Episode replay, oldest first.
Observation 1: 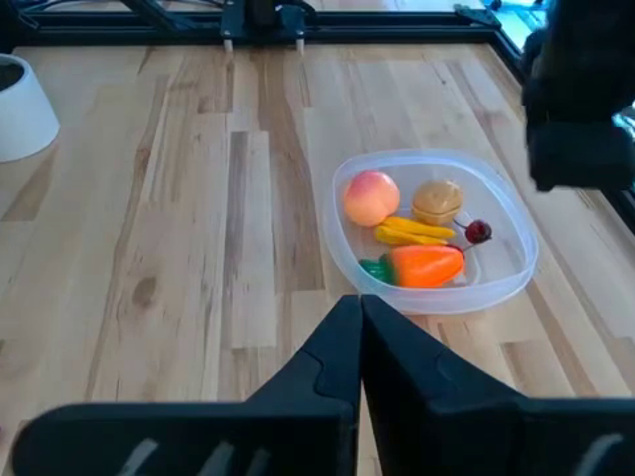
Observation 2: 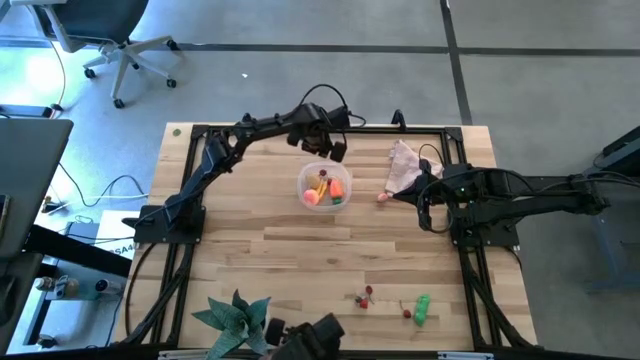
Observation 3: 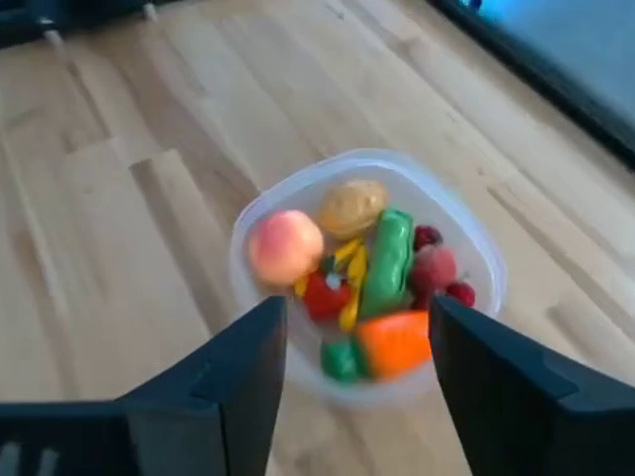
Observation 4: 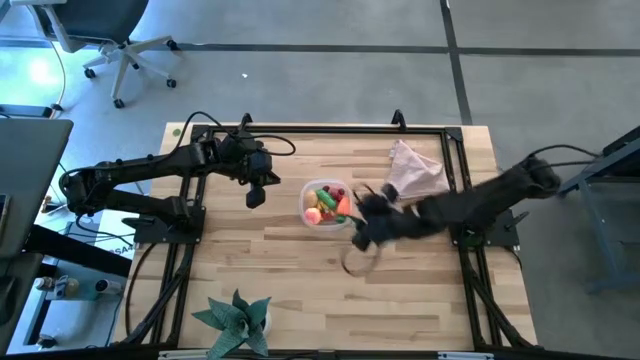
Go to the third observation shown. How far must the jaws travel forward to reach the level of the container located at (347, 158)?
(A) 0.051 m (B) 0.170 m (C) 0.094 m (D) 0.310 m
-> (D) 0.310 m
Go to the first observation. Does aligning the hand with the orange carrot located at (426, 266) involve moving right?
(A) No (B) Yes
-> (B) Yes
